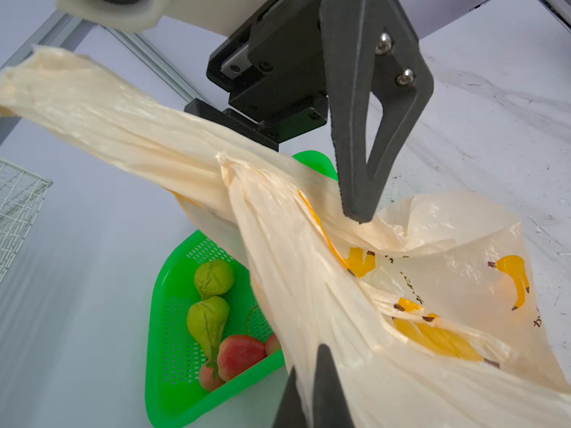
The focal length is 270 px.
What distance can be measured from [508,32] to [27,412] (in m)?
0.85

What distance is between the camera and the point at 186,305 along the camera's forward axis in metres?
0.52

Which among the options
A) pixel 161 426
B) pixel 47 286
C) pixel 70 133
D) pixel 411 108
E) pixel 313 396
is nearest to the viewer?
pixel 313 396

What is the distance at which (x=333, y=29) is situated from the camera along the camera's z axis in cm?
9.7

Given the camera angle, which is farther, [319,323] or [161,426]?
[161,426]

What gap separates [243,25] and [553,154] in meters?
0.39

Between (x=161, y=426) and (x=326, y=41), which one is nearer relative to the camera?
(x=326, y=41)

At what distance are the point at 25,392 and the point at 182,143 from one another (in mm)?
446

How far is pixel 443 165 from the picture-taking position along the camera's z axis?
383mm

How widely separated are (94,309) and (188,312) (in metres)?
0.13

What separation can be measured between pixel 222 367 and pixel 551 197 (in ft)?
1.54

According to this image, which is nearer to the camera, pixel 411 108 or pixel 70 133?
pixel 70 133

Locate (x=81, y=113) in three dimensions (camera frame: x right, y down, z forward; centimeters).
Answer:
(-6.8, -3.2, 10.1)

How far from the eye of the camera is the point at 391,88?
12.0 centimetres

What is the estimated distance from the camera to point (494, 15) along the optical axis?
43.6 cm

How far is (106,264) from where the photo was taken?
483 millimetres

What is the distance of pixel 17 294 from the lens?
0.39m

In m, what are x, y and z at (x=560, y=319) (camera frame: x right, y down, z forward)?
(0.274, 0.098, 0.243)

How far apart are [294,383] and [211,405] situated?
12.65 inches

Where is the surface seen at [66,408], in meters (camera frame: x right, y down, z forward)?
(-0.282, 0.237, 0.398)

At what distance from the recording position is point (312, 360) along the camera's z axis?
8.4cm

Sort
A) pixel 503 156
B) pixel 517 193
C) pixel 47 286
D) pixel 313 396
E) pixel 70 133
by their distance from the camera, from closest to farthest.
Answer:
pixel 313 396, pixel 70 133, pixel 517 193, pixel 503 156, pixel 47 286

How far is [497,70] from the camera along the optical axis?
0.39 m
